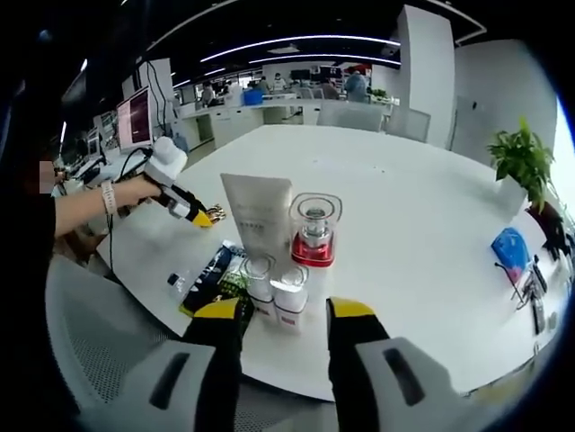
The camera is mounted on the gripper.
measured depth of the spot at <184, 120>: 9.6ft
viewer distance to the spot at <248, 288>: 0.5ft
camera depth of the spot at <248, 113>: 7.9ft
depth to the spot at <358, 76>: 9.1ft
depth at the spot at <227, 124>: 8.6ft
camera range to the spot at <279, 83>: 14.5ft
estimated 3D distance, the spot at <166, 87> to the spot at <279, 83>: 10.1ft
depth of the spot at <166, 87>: 9.3ft
